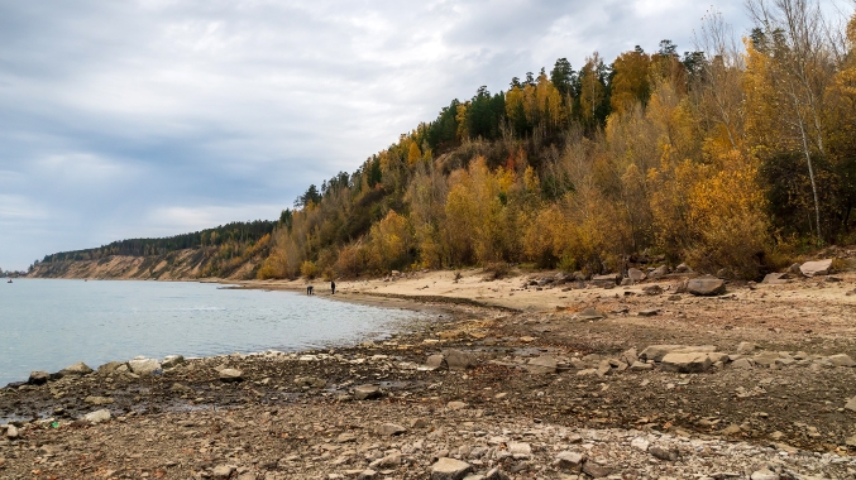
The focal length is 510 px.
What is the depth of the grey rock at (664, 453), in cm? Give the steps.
Edge pixels: (648, 449), (677, 456)
Real size ≈ 35.4 cm
Apparent size = √((677 - 648)² + (456 - 449)²) = 30 px
Depth = focal length · real size / apparent size = 510 · 35.4 / 30 = 601.8 cm
